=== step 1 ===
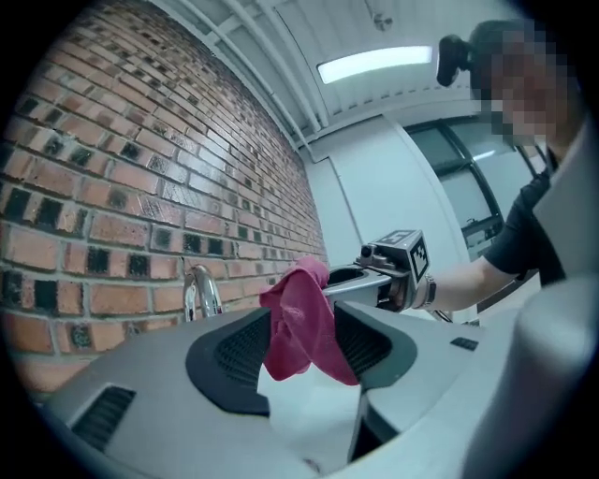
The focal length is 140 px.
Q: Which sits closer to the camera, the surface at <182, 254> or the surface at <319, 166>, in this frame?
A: The surface at <182, 254>.
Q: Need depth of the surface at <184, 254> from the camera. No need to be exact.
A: 269 mm.
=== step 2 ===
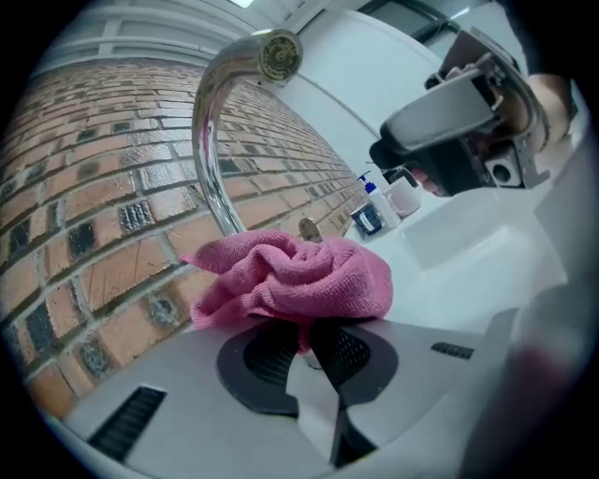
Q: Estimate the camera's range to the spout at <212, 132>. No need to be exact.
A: 91 mm.
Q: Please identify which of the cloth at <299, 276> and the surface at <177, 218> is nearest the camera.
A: The cloth at <299, 276>.
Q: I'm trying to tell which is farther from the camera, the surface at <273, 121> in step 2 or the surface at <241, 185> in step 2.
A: The surface at <273, 121> in step 2.
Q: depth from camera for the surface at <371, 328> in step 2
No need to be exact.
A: 66 mm.
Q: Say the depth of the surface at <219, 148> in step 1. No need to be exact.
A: 446 mm.
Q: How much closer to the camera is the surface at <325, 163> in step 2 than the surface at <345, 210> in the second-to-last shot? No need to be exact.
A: 802 mm.
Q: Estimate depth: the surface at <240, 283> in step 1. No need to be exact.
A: 397 mm.
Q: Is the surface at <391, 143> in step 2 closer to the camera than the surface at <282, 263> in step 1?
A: Yes.
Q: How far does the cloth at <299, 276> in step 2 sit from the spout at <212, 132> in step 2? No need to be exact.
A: 135 mm.
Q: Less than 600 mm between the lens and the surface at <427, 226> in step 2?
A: Yes.
